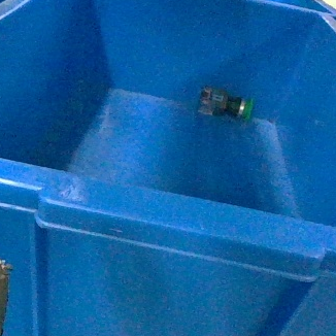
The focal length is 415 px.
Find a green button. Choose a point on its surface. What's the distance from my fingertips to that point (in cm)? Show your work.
Where the fingertips would meet: at (178, 274), depth ≈ 10.1 cm
Green button: at (227, 105), depth ≈ 60.8 cm
Forward = object depth - fingertip depth = 60.8 - 10.1 = 50.7 cm
Right of the fingertips ≈ 11.7 cm
Down from the fingertips ≈ -13.4 cm
Total distance = √(forward² + right² + down²) = √(50.7² + 11.7² + (-13.4)²) = 53.7 cm
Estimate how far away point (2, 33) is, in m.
0.339
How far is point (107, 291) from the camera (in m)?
0.220
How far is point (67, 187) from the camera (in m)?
0.177
